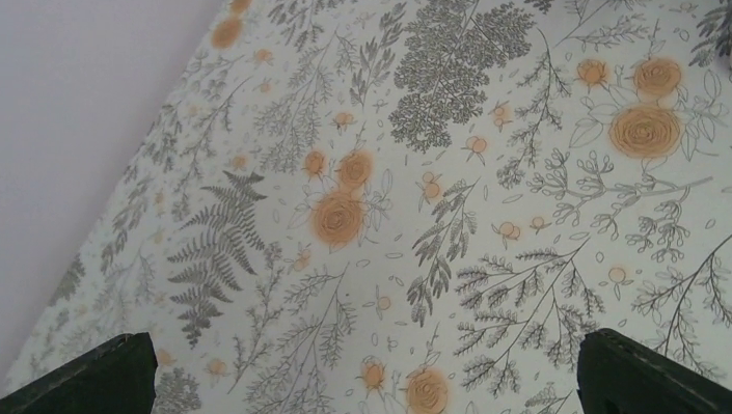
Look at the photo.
Operator: Tell me the distance from the viewpoint to the spot at <693, 201>.
Options: 14.6 cm | 49.7 cm | 91.8 cm | 26.9 cm
Robot: 26.9 cm
Operator: What's the straight distance from the spot at <19, 322> over to the spot at <105, 111>?
Options: 4.9 cm | 23.3 cm | 10.7 cm
Robot: 23.3 cm
Operator: distance from camera to the spot at <320, 139>?
Options: 38.7 cm | 18.1 cm | 8.5 cm | 82.6 cm
Robot: 38.7 cm
Operator: Tell me the distance from the viewpoint to the spot at <90, 217>.
Options: 47.3 cm | 32.1 cm | 21.8 cm | 14.8 cm
Robot: 47.3 cm
Operator: Estimate how far the spot at <90, 217> lies from the spot at <320, 139> in the physical scene.
Options: 27.9 cm | 14.3 cm | 54.2 cm | 7.4 cm
Robot: 27.9 cm
Operator: what depth is the spot at <514, 65> at
Options: 34.0 cm | 98.5 cm | 167.7 cm | 57.9 cm
Robot: 34.0 cm
